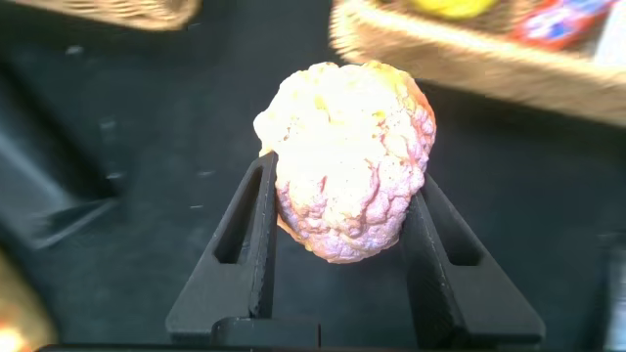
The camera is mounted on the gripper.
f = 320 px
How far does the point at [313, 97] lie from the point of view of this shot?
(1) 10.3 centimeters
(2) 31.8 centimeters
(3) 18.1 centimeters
1
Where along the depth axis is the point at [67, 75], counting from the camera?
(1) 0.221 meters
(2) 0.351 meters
1
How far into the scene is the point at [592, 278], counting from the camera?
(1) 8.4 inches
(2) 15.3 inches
1
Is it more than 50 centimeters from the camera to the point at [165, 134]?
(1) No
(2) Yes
1
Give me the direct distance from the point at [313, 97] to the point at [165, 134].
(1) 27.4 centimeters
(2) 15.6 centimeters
2
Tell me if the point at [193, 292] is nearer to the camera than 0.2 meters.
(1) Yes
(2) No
1
